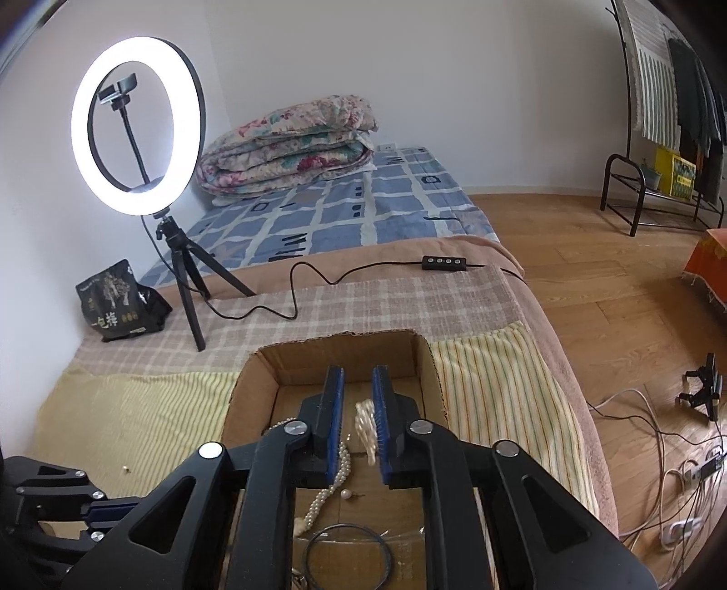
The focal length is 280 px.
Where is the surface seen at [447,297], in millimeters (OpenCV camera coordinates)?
(117, -5, 351)

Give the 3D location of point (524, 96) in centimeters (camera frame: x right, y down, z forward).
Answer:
(87.8, -108.3, 97.3)

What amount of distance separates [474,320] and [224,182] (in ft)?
3.399

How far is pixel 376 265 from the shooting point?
0.439 meters

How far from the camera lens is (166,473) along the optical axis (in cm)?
21.4

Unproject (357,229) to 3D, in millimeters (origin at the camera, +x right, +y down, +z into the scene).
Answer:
(-1, -156, 590)

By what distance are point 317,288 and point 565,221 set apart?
1.307 meters

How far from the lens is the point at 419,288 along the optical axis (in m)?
0.376

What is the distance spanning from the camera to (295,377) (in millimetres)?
278

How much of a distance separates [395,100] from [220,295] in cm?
126.0

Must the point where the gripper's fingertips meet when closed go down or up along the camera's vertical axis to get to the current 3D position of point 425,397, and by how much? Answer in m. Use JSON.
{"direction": "down", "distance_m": 0.047}

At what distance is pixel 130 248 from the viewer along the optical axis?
65.6 cm

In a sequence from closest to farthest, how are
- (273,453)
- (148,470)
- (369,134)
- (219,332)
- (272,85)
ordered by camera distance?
(273,453)
(148,470)
(219,332)
(369,134)
(272,85)

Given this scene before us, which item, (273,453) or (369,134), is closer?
(273,453)

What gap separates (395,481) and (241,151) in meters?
1.116

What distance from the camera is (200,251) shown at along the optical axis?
366mm

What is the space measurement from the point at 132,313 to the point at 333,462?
52.5cm

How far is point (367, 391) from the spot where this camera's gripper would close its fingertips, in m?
0.143

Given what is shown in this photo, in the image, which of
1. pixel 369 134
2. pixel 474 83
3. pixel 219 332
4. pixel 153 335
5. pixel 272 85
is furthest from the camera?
pixel 272 85

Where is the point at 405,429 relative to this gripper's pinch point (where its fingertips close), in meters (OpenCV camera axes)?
(0.013, 0.001, -0.053)

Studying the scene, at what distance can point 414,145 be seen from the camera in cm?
127.5

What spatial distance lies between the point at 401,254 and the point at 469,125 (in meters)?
1.207

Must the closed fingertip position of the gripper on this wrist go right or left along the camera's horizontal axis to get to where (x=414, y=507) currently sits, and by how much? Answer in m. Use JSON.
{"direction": "right", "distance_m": 0.043}

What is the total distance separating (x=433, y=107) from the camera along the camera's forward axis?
112.2 cm

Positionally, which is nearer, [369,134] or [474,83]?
[369,134]

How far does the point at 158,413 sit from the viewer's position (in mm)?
279

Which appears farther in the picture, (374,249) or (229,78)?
(229,78)
